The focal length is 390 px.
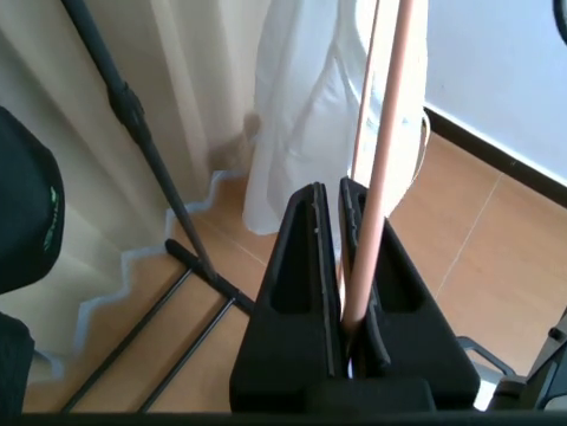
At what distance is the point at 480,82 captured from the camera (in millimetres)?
1171

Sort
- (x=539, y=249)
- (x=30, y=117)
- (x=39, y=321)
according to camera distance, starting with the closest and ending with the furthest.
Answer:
(x=30, y=117) < (x=39, y=321) < (x=539, y=249)

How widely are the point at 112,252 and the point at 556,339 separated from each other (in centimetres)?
103.3

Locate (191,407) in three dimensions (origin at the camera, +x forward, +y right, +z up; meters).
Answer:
(1.026, -0.242, -0.517)

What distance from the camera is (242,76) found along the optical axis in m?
1.01

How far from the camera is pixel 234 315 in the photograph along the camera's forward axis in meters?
1.15

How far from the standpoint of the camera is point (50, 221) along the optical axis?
0.56m

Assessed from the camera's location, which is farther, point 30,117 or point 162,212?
point 162,212

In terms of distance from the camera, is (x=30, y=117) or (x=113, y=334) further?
(x=113, y=334)

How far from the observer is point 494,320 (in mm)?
1135

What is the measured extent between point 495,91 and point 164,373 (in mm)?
1294

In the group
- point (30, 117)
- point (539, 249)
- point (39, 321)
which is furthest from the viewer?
point (539, 249)

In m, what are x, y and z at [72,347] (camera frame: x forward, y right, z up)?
(1.090, -0.586, -0.375)

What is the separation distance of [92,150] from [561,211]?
1.46 meters

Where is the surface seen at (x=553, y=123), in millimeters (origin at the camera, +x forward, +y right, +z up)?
(1131, 831, 275)

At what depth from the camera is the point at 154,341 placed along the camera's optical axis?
1120 mm

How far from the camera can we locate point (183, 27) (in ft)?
2.45

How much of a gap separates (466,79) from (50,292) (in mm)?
1316

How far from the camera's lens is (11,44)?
1.732 feet

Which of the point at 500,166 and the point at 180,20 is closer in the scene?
the point at 180,20

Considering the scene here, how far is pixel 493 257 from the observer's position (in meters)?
1.22

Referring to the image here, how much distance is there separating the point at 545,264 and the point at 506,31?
73.9 centimetres

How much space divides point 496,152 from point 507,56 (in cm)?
36.2
